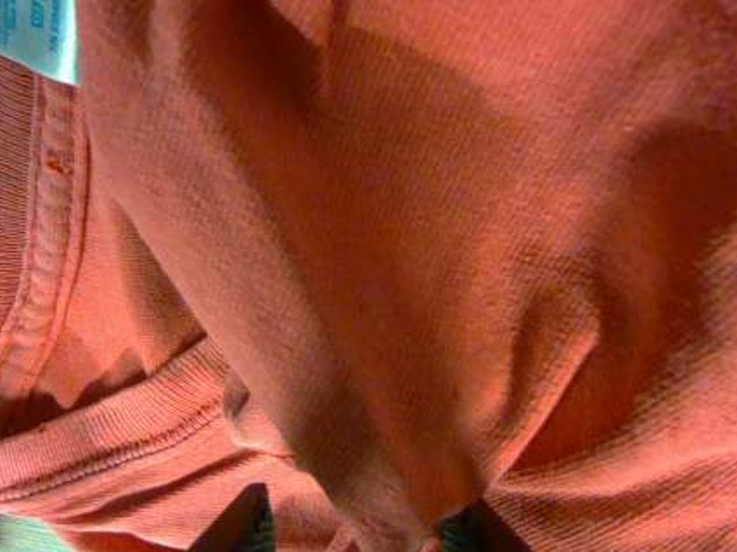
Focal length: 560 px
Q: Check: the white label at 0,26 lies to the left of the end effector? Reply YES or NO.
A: YES
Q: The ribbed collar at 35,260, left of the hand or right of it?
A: Horizontally, the ribbed collar at 35,260 is offset from the gripper to the left.
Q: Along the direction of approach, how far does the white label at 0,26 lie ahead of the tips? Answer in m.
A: The remaining forward travel before the fingers are even with the white label at 0,26 is 0.027 meters.
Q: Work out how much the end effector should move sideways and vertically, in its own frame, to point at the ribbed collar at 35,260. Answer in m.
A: Aligning the claw with the ribbed collar at 35,260 in gripper coordinates takes 0.063 meters to the left and 0.033 meters up.
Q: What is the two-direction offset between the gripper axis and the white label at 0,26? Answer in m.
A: The sideways and vertical offset from the gripper's axis to the white label at 0,26 is 0.056 meters to the left and 0.074 meters up.
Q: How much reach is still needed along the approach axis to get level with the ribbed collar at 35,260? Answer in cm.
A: The ribbed collar at 35,260 lies ahead of the gripper tips, along the gripper axis, by 3.1 centimeters.
